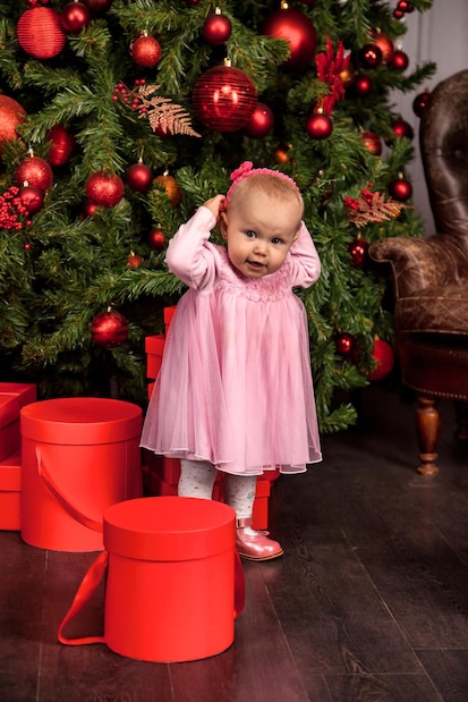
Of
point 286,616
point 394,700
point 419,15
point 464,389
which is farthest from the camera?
point 419,15

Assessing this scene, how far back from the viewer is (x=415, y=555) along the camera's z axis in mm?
2527

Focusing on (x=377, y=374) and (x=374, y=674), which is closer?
(x=374, y=674)

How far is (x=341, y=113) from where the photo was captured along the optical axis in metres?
3.37

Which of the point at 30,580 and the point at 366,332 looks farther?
the point at 366,332

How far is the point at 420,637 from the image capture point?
204cm

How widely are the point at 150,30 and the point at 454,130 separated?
3.85 feet

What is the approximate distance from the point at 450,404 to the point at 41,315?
6.31 feet

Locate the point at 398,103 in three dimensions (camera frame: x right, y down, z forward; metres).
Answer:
(0.72, -1.09, 4.61)

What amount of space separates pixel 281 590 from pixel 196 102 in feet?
4.50

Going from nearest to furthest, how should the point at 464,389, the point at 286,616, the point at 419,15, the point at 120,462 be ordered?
the point at 286,616, the point at 120,462, the point at 464,389, the point at 419,15

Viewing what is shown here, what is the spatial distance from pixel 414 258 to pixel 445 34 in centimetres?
173

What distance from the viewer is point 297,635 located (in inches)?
80.5

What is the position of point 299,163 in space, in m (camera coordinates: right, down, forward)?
(0.20, -0.57, 3.19)

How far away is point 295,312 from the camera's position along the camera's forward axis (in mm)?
2445

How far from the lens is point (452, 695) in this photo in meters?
1.81

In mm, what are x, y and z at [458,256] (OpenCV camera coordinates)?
(741, -311, 3467)

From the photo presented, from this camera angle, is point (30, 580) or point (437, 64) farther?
point (437, 64)

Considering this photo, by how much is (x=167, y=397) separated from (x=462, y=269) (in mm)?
1452

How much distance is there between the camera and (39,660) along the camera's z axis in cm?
190

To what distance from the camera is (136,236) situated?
10.8 feet

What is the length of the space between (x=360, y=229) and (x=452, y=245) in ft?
1.02

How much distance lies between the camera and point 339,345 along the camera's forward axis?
3338 millimetres
